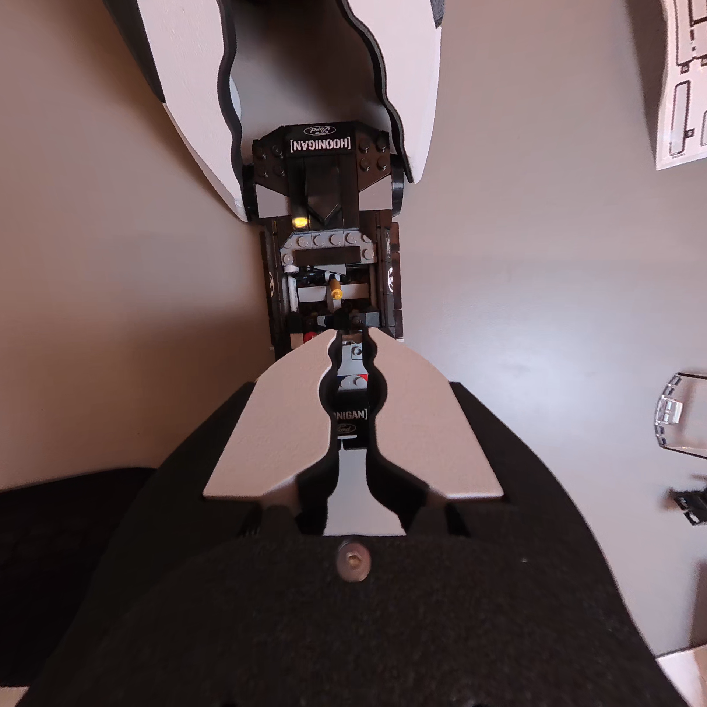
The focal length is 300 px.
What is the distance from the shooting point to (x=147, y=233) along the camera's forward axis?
0.170m

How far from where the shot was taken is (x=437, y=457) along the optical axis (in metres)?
0.071

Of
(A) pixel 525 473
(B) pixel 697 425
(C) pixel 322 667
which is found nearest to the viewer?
(C) pixel 322 667

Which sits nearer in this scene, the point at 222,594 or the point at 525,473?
the point at 222,594

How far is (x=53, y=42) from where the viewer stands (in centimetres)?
15.6

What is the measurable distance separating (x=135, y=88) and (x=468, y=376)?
0.805ft

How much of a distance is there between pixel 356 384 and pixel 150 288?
134 mm

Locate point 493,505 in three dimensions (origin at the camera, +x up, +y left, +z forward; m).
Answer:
(-0.032, -0.029, 0.062)

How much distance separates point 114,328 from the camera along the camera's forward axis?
0.178 meters

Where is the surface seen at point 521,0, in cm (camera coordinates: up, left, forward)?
(18.2, -8.7, 15.3)

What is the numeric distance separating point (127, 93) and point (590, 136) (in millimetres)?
252

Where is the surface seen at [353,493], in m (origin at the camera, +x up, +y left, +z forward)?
(-0.091, 0.000, 0.192)

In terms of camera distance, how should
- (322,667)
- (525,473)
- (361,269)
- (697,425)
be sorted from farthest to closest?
(697,425) > (361,269) > (525,473) > (322,667)

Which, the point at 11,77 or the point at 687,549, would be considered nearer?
the point at 11,77

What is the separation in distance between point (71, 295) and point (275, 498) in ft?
0.646

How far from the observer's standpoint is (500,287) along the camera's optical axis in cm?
17.4

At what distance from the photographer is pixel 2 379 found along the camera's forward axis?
18.2cm

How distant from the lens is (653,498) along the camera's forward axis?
19.1cm

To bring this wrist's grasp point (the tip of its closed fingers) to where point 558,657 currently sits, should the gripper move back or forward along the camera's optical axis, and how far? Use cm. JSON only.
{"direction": "back", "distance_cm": 10.4}

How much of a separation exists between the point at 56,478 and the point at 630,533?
376mm

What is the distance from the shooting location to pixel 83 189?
0.167 m

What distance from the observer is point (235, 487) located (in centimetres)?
6.5

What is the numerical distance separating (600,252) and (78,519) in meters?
0.340

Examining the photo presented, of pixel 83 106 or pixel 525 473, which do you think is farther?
pixel 83 106

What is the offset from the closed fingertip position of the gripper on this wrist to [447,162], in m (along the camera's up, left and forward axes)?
(0.098, -0.052, 0.020)

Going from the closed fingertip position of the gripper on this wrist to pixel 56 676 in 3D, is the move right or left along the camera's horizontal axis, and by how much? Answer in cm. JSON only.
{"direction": "left", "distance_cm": 4.1}

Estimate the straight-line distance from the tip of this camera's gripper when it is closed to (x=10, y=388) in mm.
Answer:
216
